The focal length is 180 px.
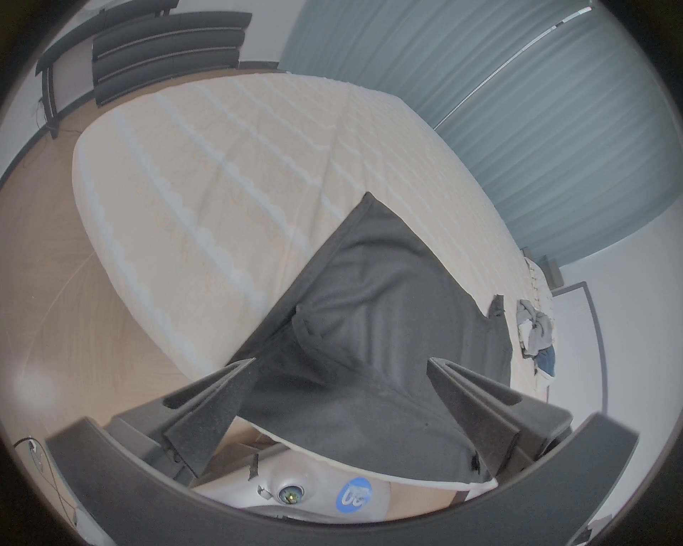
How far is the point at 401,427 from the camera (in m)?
0.168

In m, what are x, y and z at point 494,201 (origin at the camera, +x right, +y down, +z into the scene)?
(1.303, -0.603, 1.216)

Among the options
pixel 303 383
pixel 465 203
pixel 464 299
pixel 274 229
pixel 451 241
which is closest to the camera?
pixel 303 383

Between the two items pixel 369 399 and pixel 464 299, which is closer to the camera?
pixel 369 399

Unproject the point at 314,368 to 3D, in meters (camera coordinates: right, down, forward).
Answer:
(-0.022, 0.084, 0.151)

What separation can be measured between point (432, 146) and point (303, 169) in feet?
2.364

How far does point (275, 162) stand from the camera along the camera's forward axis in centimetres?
21.8

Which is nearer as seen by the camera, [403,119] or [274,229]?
[274,229]

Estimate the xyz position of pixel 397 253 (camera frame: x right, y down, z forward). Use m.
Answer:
(0.084, -0.028, 0.261)

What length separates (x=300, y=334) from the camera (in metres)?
0.157

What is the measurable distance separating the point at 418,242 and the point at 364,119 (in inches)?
15.63

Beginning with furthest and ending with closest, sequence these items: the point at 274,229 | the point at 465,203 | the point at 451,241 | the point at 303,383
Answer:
the point at 465,203 > the point at 451,241 > the point at 274,229 > the point at 303,383

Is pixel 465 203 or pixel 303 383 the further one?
pixel 465 203

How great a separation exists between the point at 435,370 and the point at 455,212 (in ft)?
1.756

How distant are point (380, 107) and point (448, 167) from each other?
37.2cm

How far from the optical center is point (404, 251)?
0.270 m

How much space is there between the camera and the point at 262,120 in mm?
238

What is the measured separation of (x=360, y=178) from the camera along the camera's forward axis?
29.3cm

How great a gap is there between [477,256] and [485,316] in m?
0.187

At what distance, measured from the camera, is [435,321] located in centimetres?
25.8

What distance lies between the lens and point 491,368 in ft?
1.003

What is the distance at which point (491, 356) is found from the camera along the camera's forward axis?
0.317 meters

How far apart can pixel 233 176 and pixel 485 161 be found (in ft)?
5.583
